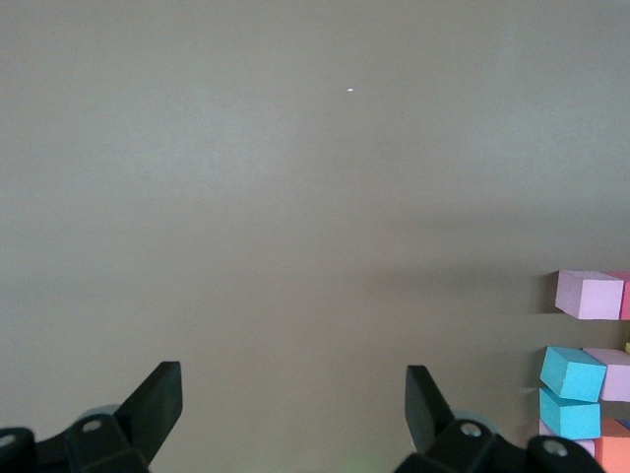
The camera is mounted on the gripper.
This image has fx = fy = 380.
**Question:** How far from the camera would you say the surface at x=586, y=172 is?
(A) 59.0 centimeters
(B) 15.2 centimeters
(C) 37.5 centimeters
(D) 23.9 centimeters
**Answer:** A

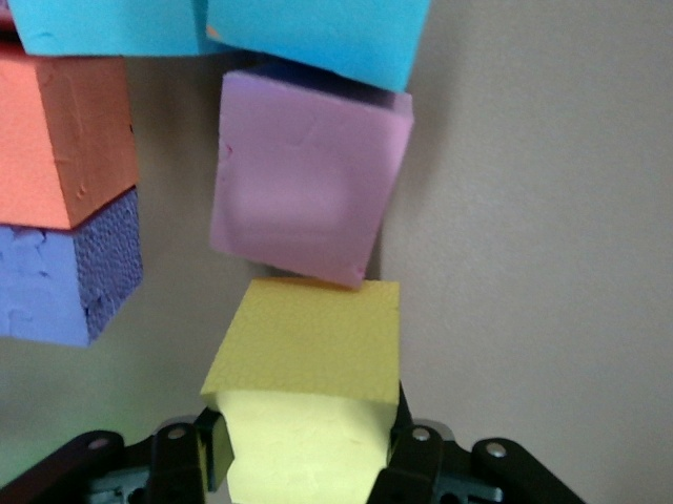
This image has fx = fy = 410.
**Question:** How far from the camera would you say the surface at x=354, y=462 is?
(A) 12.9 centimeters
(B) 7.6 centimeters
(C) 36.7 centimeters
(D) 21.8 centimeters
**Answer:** A

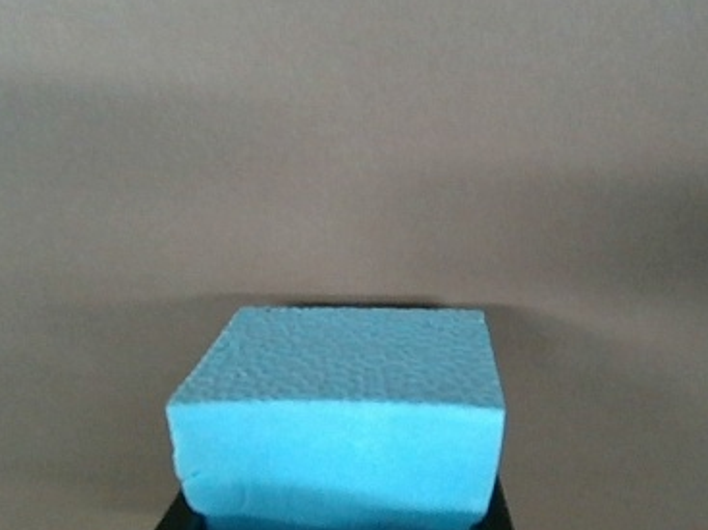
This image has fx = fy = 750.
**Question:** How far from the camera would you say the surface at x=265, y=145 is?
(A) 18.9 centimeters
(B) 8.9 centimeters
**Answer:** A

